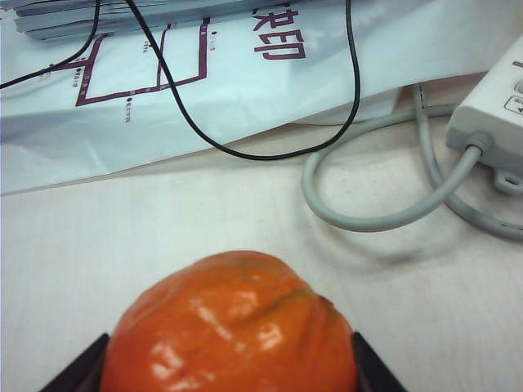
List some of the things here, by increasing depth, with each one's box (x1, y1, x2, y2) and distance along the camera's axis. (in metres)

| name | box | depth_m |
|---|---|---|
| gray power cord | [302, 87, 523, 240] | 0.173 |
| white power strip | [447, 36, 523, 195] | 0.178 |
| white plastic bag | [2, 0, 523, 192] | 0.254 |
| thin black cable | [0, 0, 101, 90] | 0.291 |

